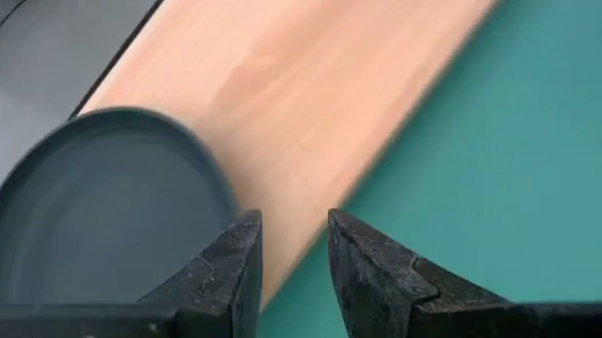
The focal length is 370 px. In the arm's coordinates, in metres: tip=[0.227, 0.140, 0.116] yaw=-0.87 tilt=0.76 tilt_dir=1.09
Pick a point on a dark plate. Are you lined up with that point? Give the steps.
Dark plate: at (111, 205)
Where the gripper would land, going straight down: (345, 256)
Error right in the picture: about -0.151 m
Error up in the picture: about 0.038 m
Picture right, in the arm's axes = (cos(yaw), sin(yaw)) = (cos(-0.87), sin(-0.87)) = (0.645, -0.764)
Picture up, in the arm's axes = (-sin(yaw), cos(yaw)) = (0.764, 0.645)
Move = error right * picture right + error up * picture up = -0.151 * (0.645, -0.764) + 0.038 * (0.764, 0.645) = (-0.068, 0.140) m
New position = tip + move = (0.227, 0.140) + (-0.068, 0.140) = (0.159, 0.280) m
Distance to move = sqrt((-0.068)^2 + 0.140^2) = 0.156 m
Lined up (within 0.02 m)? 0.156 >= 0.02, so no
